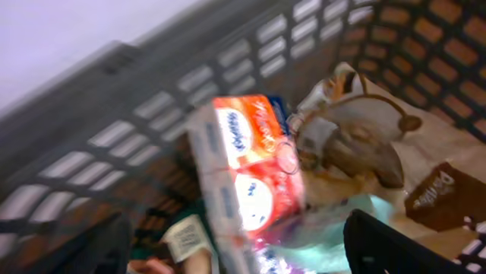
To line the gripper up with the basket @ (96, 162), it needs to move eleven centimetres left.
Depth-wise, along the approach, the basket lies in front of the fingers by nine centimetres.
